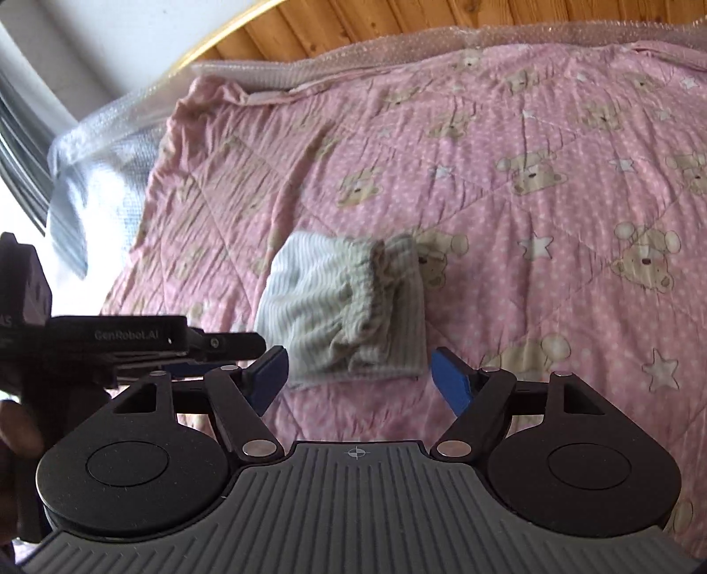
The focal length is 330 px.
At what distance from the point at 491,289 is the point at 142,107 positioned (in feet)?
2.59

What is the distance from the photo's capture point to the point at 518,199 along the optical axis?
243mm

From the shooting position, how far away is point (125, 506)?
1.32 inches

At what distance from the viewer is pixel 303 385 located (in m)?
0.23

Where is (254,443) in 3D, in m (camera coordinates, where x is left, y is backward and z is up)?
(0.022, -0.058, -0.034)

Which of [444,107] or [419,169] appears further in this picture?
[444,107]

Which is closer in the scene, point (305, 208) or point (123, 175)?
point (305, 208)

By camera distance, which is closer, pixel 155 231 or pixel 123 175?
pixel 155 231

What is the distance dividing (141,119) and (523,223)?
0.79m

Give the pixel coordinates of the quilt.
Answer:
[530,199]

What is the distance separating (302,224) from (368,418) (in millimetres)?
218

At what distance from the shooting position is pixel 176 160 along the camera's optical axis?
572 millimetres

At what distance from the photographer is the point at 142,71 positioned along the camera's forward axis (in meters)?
0.58

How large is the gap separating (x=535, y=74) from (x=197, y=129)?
607 mm

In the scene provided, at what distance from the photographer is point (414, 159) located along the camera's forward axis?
12.91 inches

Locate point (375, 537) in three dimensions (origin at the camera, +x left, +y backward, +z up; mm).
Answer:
(-2, -37, -38)

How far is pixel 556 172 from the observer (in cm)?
24.0

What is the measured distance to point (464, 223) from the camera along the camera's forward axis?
25.4 cm
